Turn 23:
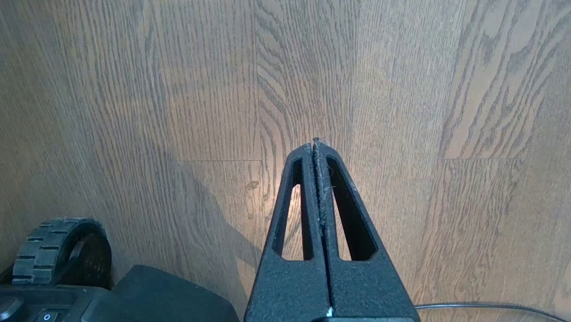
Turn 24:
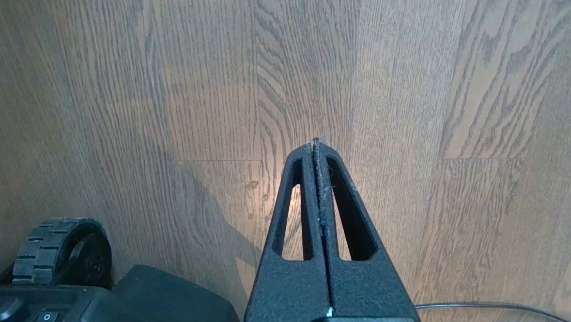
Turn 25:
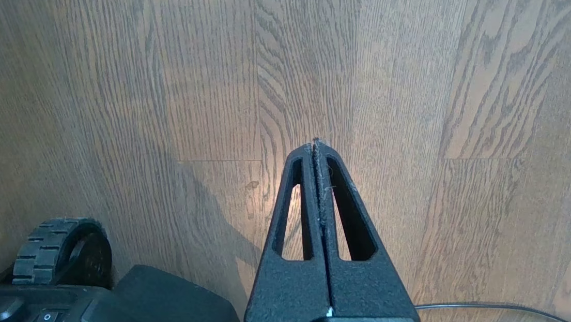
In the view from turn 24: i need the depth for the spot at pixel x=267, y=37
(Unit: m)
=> 0.410 metres or so.
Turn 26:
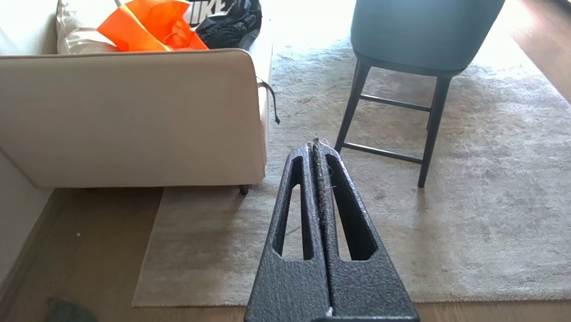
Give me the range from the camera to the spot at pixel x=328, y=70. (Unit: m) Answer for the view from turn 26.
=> 1.902 metres.
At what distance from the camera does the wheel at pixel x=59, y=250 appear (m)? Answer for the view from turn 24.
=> Its depth is about 0.420 metres.
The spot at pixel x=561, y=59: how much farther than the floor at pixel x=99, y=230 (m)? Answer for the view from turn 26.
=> 0.709 metres farther.
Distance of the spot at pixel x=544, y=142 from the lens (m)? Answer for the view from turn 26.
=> It's about 1.513 metres away.
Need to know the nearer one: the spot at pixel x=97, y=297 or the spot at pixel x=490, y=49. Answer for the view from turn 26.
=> The spot at pixel x=97, y=297 is the nearer one.
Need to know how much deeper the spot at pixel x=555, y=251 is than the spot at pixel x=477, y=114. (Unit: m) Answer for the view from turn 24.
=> It's 0.086 metres deeper.
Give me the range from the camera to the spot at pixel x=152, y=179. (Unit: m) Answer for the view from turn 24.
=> 0.490 metres, roughly.
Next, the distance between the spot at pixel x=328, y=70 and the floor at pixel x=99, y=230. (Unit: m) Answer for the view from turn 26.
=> Roughly 1.385 metres in a straight line.
